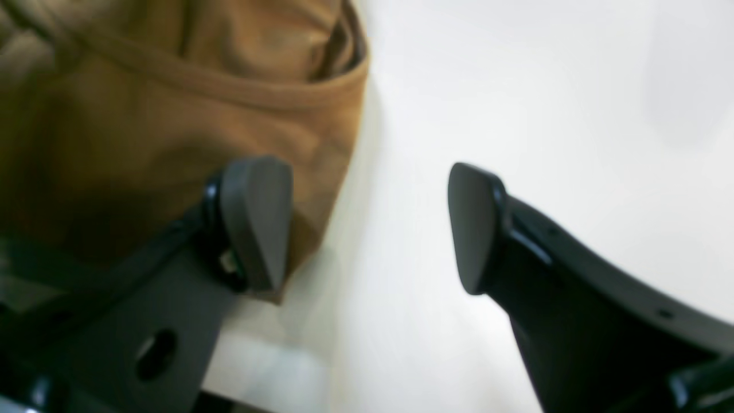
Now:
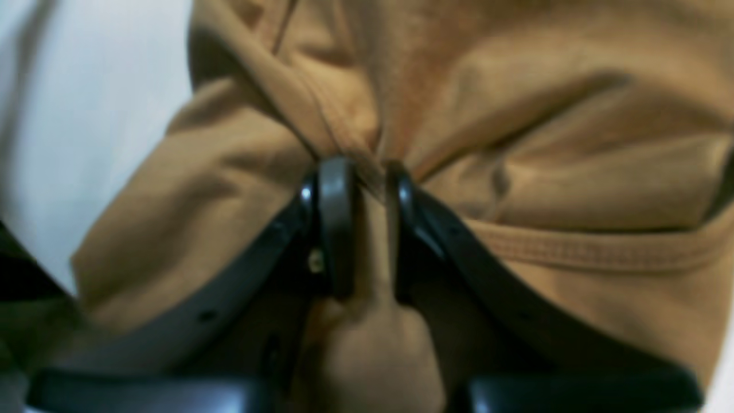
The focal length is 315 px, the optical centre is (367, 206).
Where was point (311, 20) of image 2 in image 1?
out of view
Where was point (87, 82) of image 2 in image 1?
out of view
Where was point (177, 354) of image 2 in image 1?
on the gripper
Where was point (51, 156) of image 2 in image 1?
out of view
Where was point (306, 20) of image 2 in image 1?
out of view
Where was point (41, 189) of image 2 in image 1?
out of view
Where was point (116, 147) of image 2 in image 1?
out of view
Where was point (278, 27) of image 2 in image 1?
out of view
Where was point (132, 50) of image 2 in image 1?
out of view
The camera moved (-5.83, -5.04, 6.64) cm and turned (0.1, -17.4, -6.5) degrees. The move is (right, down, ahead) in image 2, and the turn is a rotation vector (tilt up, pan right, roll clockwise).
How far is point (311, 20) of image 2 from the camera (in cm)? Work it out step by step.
Same point in image 1: out of view, so can't triangulate
Depth by eye ≈ 12.6 cm
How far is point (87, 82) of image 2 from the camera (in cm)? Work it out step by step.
Same point in image 1: out of view, so can't triangulate
Depth by eye ≈ 15.9 cm
